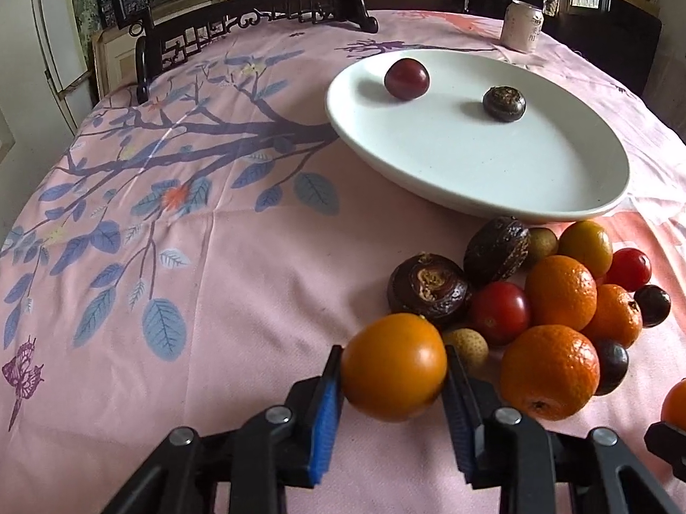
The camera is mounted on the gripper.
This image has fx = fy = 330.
If someone pokes the left side of the dark brown fruit near (504,103) from the camera's perspective, does it slide closer or farther with respect to the smooth orange fruit near (394,367)? Farther.
Suppose the frame gets spun around a half turn. Would the dark brown fruit near (504,103) then be to the left or right of the smooth orange fruit near (394,367)? Left.
Suppose a laser rangefinder on the camera measures both. Which reflection returns later, the red plum or the smooth orange fruit near (394,367)? The red plum.
If this photo were flipped left-to-right, on which side would the white oval plate near (552,181) appear, left or right? Left.
After exchanging the positions of the dark brown fruit near (504,103) and the smooth orange fruit near (394,367), would the camera see the smooth orange fruit near (394,367) as the nearer of the two? No.
